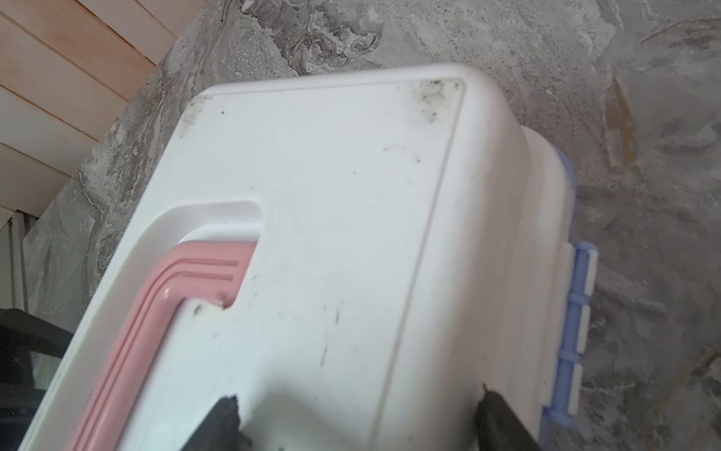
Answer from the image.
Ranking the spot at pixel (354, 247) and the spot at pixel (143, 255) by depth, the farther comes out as the spot at pixel (143, 255).
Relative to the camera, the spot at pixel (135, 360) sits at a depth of 13.2 cm.
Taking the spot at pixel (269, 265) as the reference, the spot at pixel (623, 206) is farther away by 8.1 cm.
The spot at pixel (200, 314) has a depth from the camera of 12.2 cm.
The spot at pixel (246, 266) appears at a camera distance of 11.9 cm.
